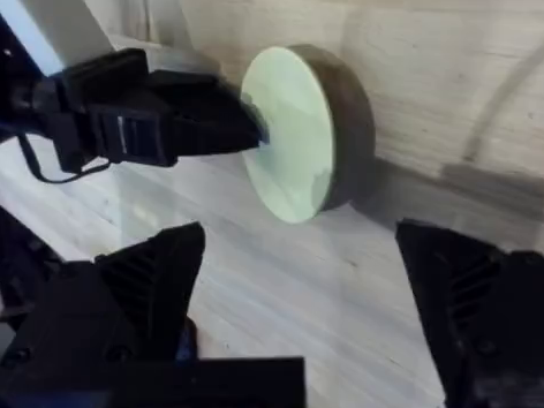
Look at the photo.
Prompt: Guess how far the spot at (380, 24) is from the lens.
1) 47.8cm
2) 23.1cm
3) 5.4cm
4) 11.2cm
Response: 2

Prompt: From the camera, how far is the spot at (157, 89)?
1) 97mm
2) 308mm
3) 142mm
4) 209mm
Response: 2

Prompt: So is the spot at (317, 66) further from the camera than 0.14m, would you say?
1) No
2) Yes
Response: 2

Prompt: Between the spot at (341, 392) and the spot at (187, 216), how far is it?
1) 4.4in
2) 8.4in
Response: 2

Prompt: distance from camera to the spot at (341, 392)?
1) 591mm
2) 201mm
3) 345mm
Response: 3

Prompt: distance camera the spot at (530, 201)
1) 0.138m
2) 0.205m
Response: 2

